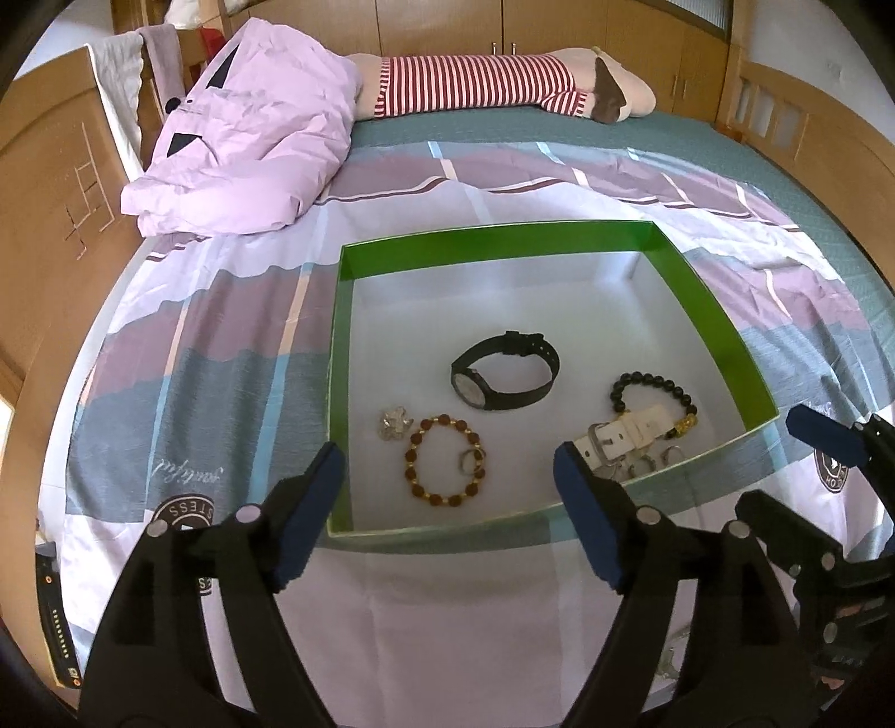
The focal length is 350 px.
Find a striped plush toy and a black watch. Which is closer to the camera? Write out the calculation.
Striped plush toy: pixel (573, 82), depth ≈ 64.4 cm
Black watch: pixel (470, 387), depth ≈ 22.8 cm
Compare the depths: 22.8 < 64.4
Answer: black watch
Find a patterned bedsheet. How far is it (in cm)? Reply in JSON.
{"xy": [203, 400], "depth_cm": 24.6}
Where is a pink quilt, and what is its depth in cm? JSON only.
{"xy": [259, 145], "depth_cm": 38.7}
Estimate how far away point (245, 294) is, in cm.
32.5
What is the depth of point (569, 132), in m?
0.600
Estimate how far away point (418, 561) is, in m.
0.182
